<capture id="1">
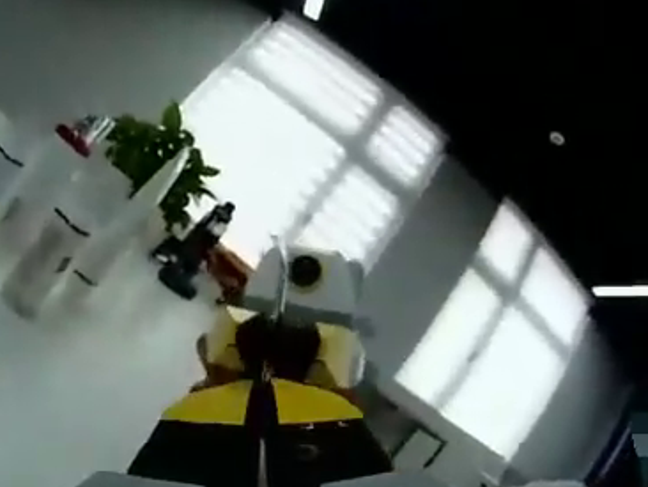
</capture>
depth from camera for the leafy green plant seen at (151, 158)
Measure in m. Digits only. 0.89
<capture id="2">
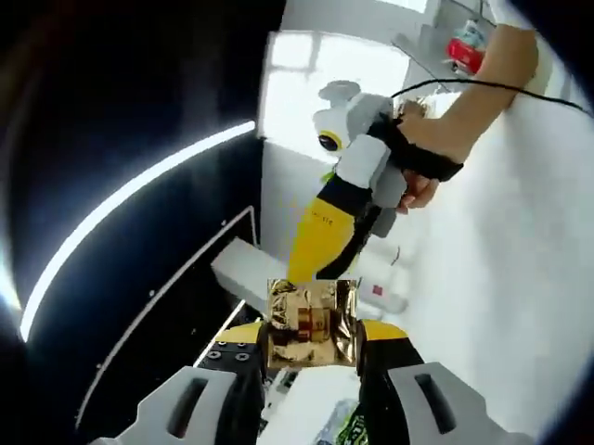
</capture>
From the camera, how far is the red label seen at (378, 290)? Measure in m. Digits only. 0.28
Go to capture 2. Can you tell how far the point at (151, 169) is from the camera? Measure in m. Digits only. 1.22
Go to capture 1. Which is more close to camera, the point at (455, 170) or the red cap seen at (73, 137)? red cap seen at (73, 137)
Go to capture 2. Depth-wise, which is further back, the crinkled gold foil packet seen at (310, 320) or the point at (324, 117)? point at (324, 117)
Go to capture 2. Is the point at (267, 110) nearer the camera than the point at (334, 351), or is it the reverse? point at (334, 351)
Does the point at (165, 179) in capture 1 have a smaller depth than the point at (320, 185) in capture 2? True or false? true
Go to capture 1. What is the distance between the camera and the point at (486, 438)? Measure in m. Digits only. 2.61
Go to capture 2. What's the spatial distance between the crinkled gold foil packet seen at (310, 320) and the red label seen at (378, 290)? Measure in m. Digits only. 0.21
